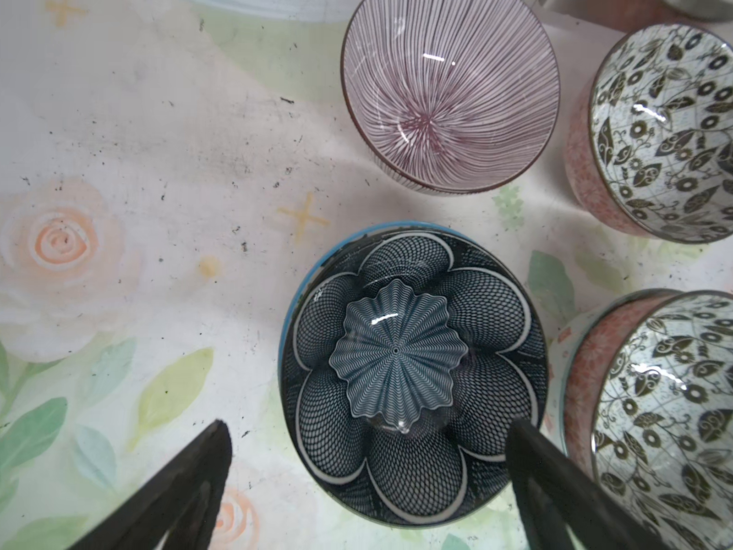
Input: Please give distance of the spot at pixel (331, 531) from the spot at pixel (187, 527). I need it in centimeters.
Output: 14.4 cm
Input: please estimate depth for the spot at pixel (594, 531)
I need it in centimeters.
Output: 6.5 cm
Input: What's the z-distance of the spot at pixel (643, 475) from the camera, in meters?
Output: 0.177 m
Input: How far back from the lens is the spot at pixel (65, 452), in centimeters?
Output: 17.7 cm
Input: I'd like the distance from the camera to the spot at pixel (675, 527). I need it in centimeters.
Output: 15.8 cm
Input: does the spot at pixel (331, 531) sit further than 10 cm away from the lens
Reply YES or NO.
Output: YES
